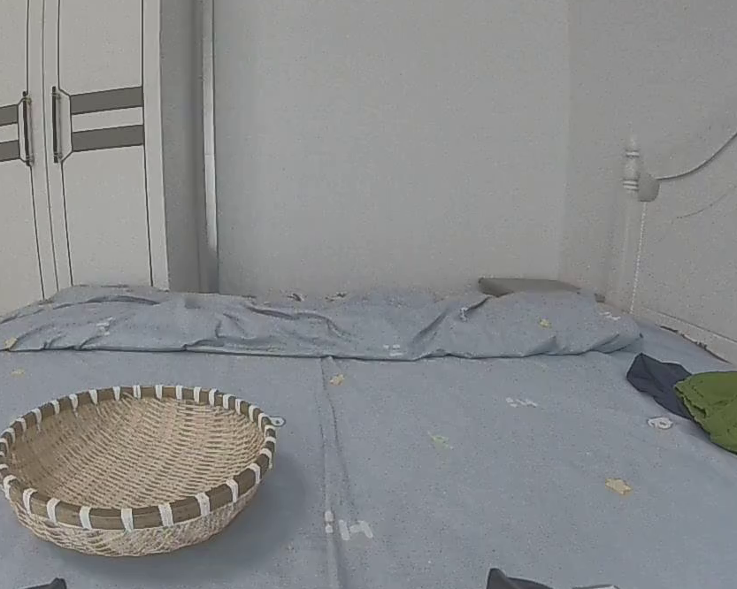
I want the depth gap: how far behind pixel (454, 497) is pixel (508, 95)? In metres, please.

1.48

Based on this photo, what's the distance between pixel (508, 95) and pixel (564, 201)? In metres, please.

0.53

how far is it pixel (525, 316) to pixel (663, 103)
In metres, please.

0.94

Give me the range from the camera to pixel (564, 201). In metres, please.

2.06

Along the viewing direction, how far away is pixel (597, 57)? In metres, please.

1.70

